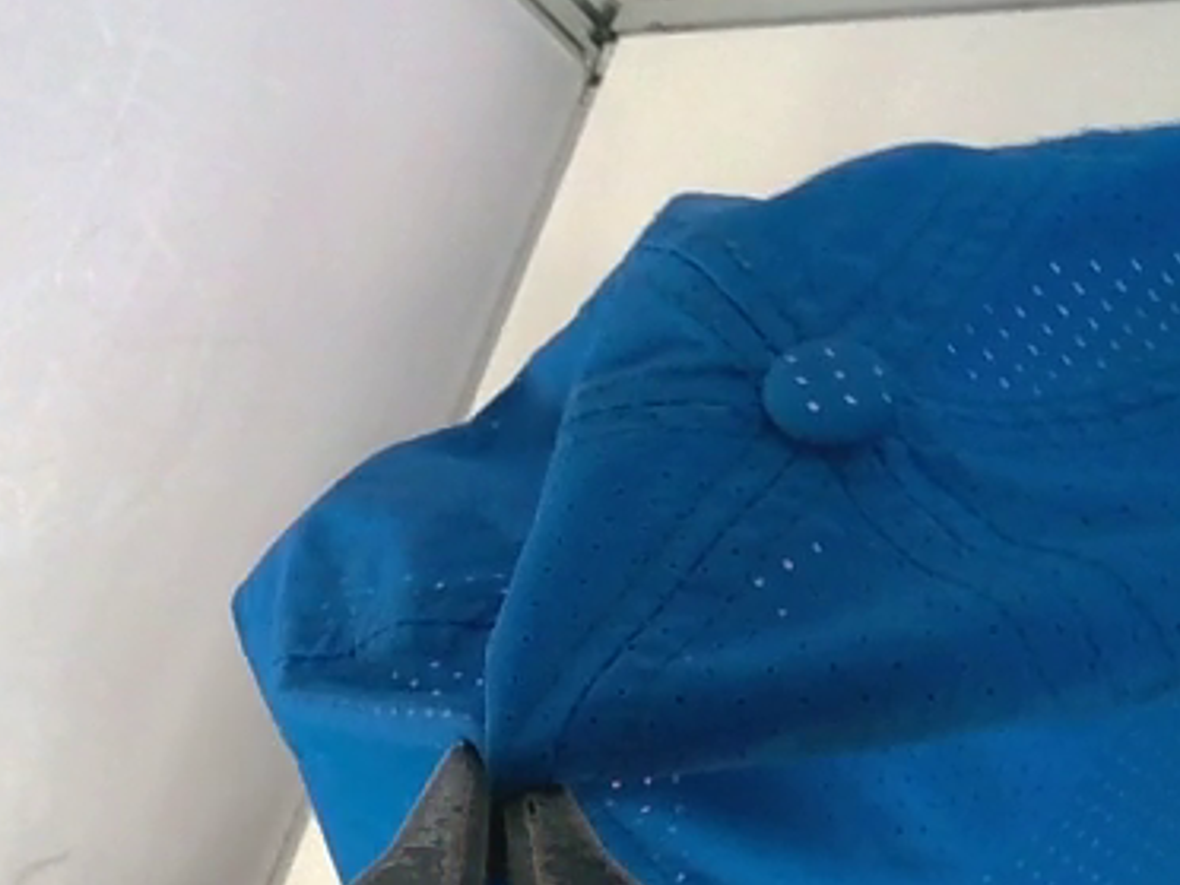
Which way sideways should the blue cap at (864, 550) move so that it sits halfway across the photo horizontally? left
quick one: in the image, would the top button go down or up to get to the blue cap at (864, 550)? down
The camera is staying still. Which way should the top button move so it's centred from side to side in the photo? left
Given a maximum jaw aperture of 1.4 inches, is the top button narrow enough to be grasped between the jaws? yes
